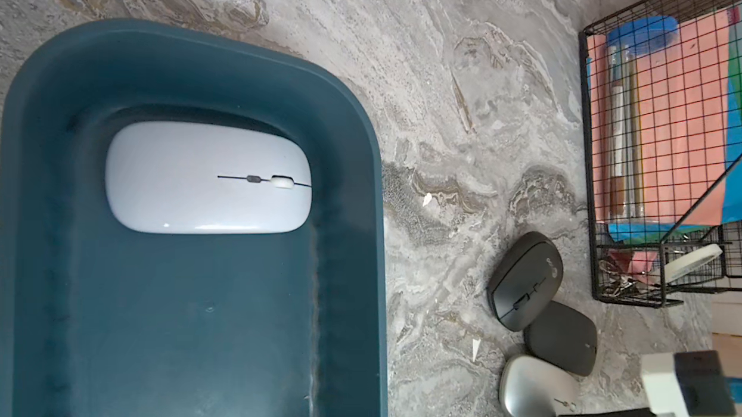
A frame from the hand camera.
What does the white mouse measure across in mm? Just the number.
Answer: 56
